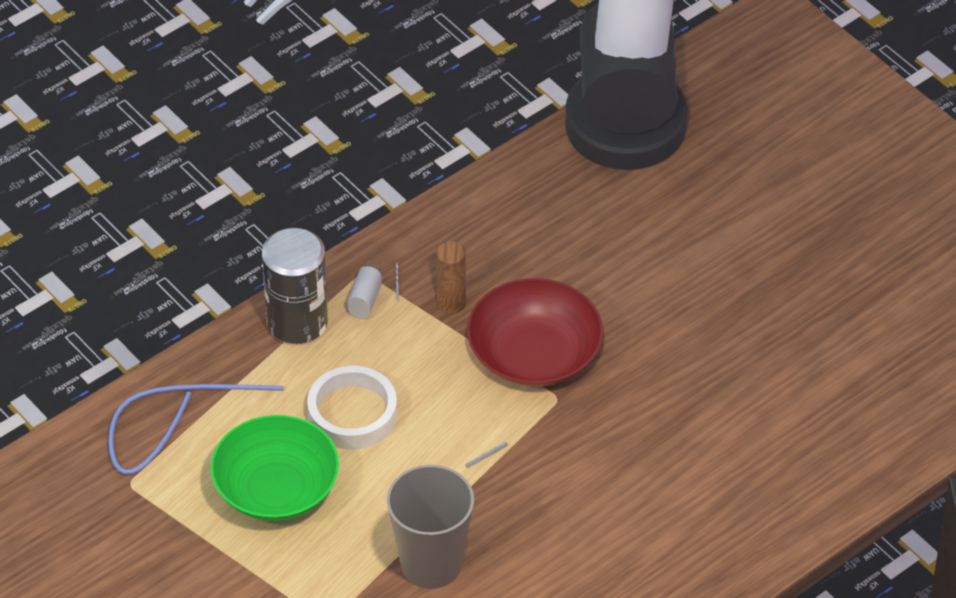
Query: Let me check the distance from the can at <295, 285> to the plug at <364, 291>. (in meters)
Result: around 0.11 m
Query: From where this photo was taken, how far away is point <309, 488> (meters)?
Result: around 3.89 m
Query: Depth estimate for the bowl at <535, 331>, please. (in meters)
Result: around 4.03 m
